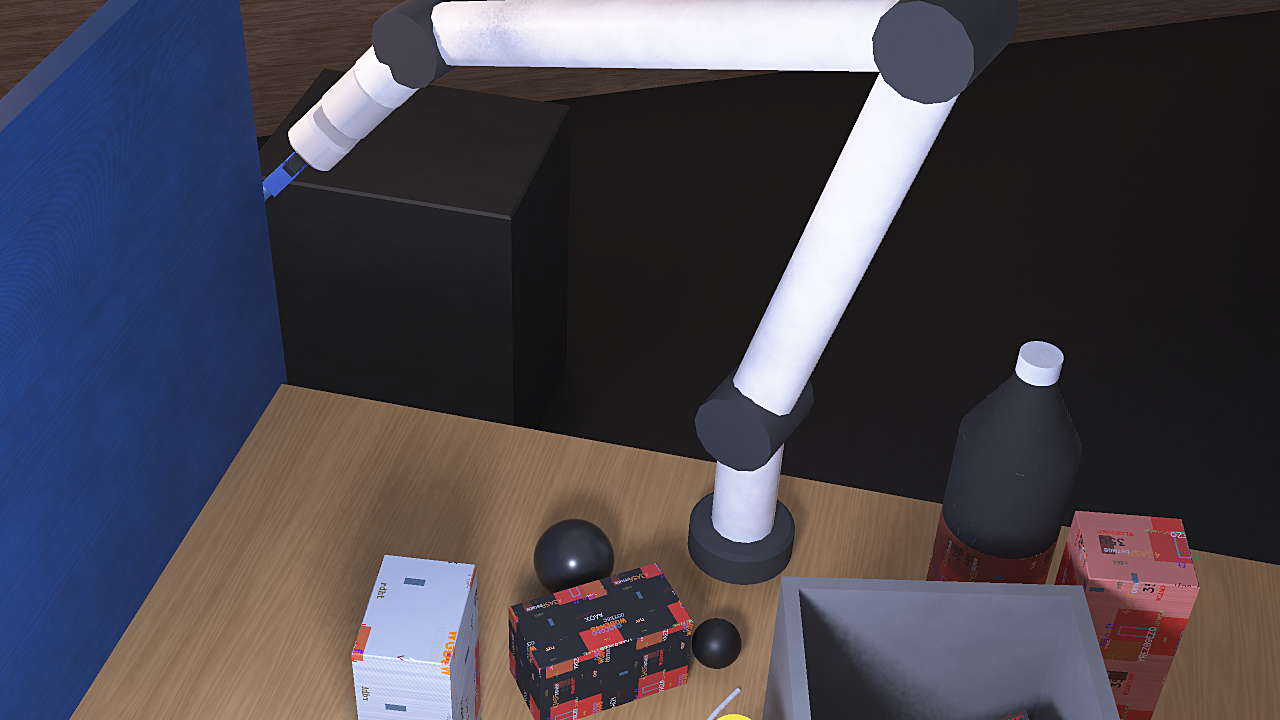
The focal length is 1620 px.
The range from the camera to the point at x=544, y=27 is 4.1 feet.
In this image, the depth of the box seen at x=599, y=644 is roughly 4.0 feet.
From the lens, the point at x=1034, y=331 is about 10.2 feet away.
The camera depth at the ball seen at x=716, y=643 is 4.2 feet.
